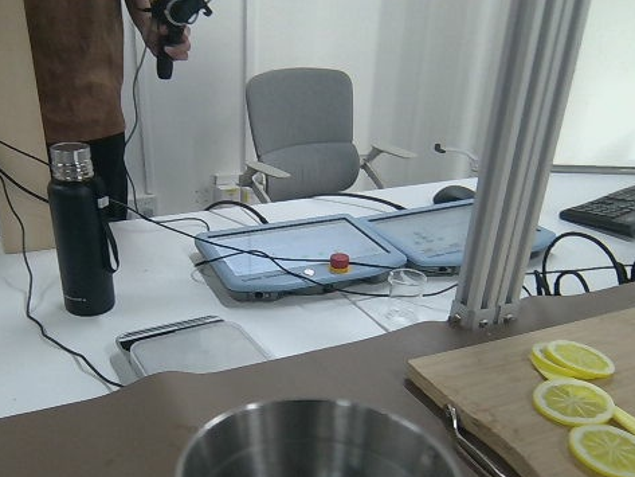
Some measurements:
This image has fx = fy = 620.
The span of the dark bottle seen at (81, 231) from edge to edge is 6.5 cm.
